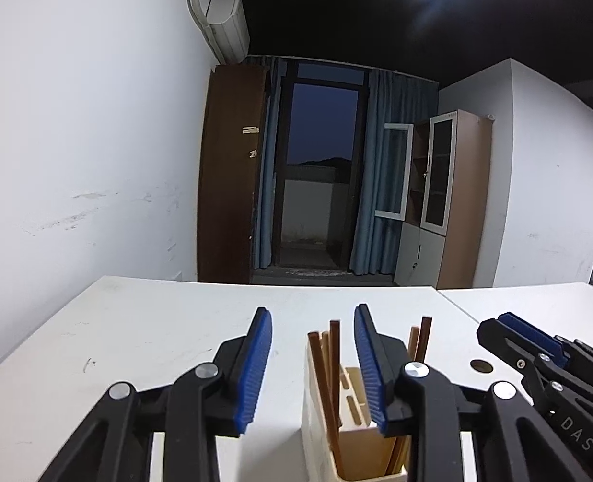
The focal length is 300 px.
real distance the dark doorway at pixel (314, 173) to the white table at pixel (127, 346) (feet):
9.6
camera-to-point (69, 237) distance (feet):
2.2
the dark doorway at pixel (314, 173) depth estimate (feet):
10.6
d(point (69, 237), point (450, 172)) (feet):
7.6
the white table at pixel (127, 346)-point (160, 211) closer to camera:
white table at pixel (127, 346)
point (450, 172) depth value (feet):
6.5
